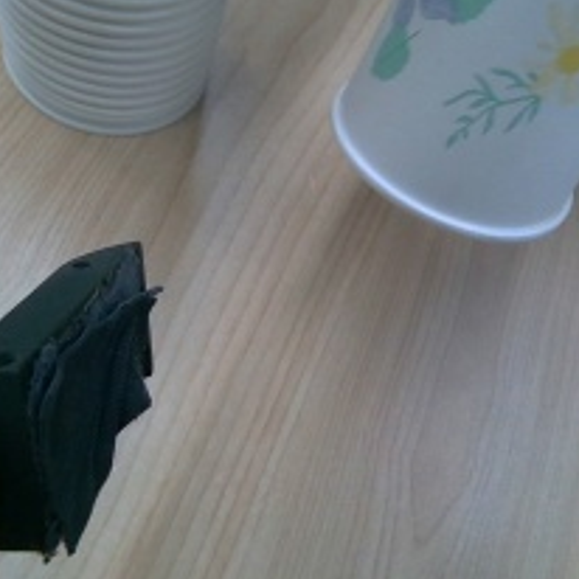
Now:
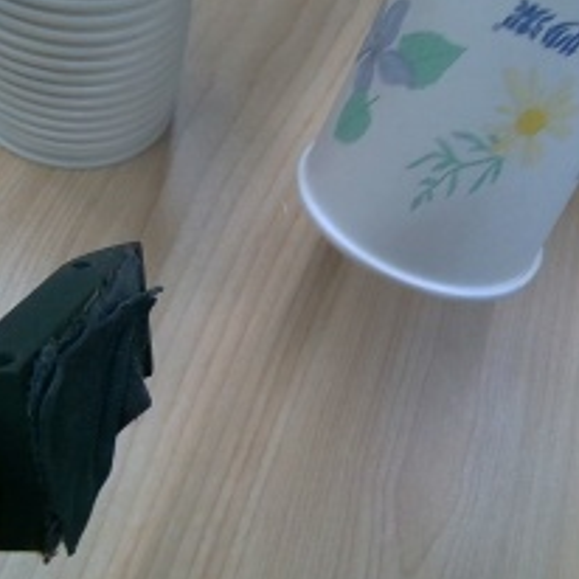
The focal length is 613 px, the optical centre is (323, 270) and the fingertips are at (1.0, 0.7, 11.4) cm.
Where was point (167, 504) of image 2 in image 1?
[191, 460]
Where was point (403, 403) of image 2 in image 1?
[421, 377]
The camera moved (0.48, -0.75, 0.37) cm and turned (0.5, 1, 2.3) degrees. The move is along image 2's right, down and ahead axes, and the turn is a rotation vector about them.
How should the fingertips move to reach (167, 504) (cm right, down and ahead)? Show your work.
Match in image 1: (191, 460)
Lens distortion: small
With the camera's turn undone = (191, 460) rotated by (-0.5, -1, -2.3) degrees = (187, 472)
Shift in y = 472 - 504 = -32 px
Pixels from centre = 472 - 270 = 202 px
Depth = (focal length * move down - pixels from centre * move ahead) / shift = (613 * (-0.75) - 202 * 0.37) / (-32) = (-459.75 - 74.74) / (-32) = -534.49 / (-32) = 16.7 cm
Right of the camera = (x - centre x) * depth / focal length = (167 - 323) * 16.7 / 613 = -4.2 cm
Down from the camera = (y - centre y) * depth / focal length = (504 - 270) * 16.7 / 613 = 6.4 cm
Offset = (right, down, depth) - fingertips = (-4.2, 6.4, 16.7) - (1.0, 0.7, 11.4) = (-5.2, 5.7, 5.3) cm
Between the fingers? no
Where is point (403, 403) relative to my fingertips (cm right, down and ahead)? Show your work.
Match in image 1: (421, 377)
Lens distortion: small
With the camera's turn undone = (421, 377) rotated by (-0.5, -1, -2.3) degrees = (415, 378)
Shift in y = 378 - 403 = -25 px
Pixels from centre = 378 - 270 = 108 px
Depth = (focal length * move down - pixels from centre * move ahead) / shift = (613 * (-0.75) - 108 * 0.37) / (-25) = (-459.75 - 39.96) / (-25) = -499.71 / (-25) = 20.0 cm
Right of the camera = (x - centre x) * depth / focal length = (403 - 323) * 20.0 / 613 = 2.6 cm
Down from the camera = (y - centre y) * depth / focal length = (403 - 270) * 20.0 / 613 = 4.3 cm
Offset = (right, down, depth) - fingertips = (2.6, 4.3, 20.0) - (1.0, 0.7, 11.4) = (1.6, 3.6, 8.6) cm
Between the fingers? no
